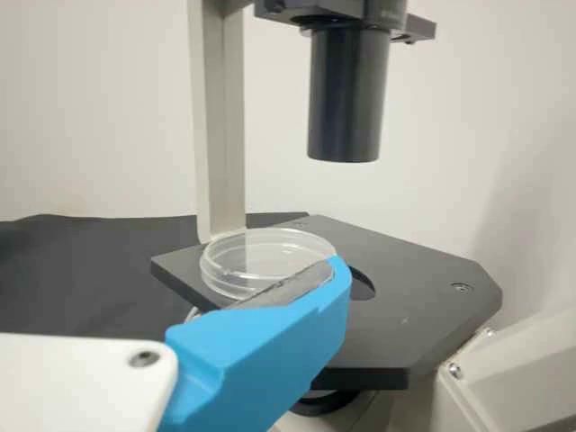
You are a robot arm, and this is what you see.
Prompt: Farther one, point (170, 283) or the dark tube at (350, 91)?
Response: point (170, 283)

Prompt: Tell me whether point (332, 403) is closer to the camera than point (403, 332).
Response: No.

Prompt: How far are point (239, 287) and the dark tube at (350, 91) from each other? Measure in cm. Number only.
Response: 12.9

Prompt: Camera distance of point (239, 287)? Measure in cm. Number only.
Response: 22.9

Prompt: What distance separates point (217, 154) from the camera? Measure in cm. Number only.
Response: 34.2

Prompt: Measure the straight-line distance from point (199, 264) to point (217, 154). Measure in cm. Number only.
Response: 10.9

